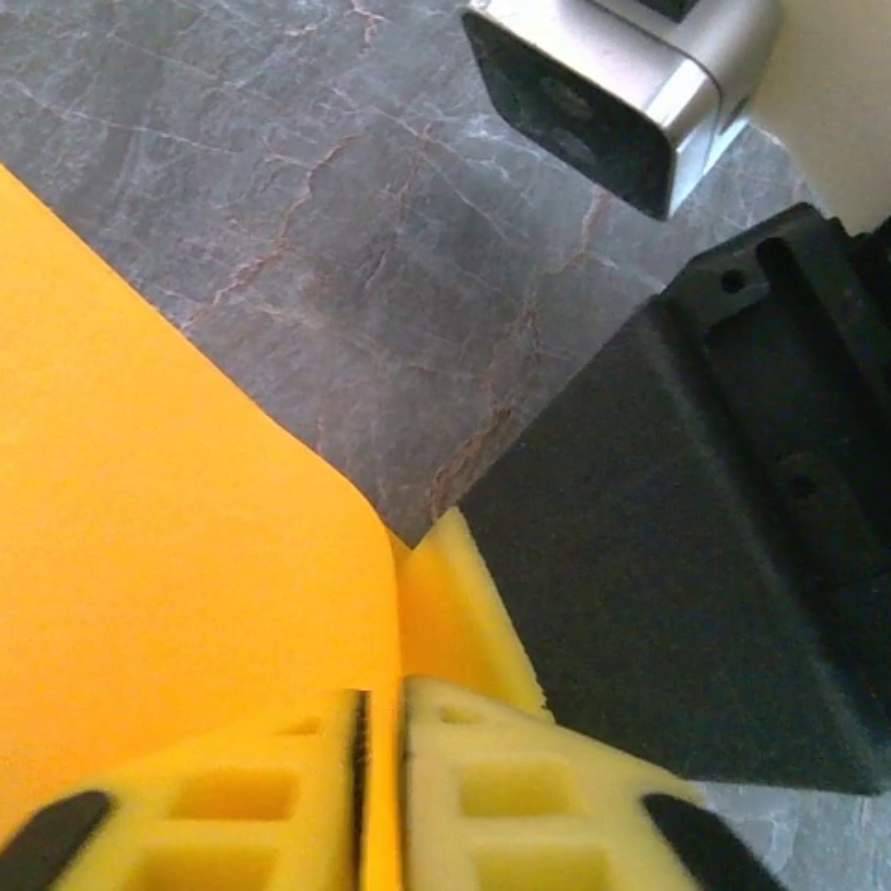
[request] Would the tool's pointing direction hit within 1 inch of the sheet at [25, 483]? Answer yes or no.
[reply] No.
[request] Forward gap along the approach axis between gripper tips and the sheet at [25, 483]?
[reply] It's 3.2 centimetres.
